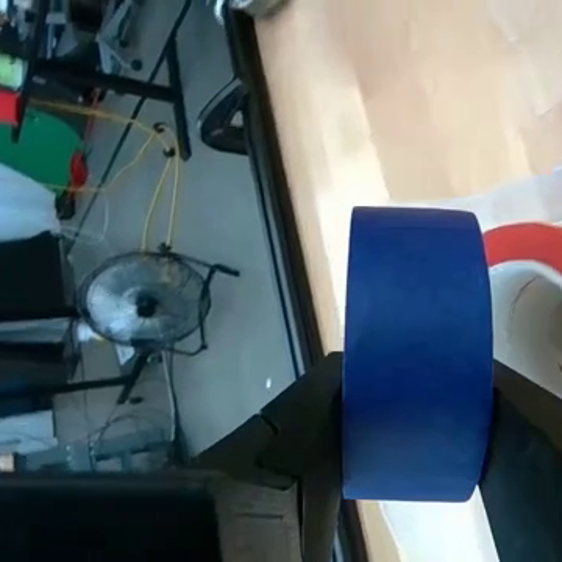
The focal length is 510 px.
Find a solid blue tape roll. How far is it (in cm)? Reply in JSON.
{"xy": [417, 369], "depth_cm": 8.3}
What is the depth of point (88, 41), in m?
3.20
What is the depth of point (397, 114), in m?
0.31
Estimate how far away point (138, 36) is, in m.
3.17
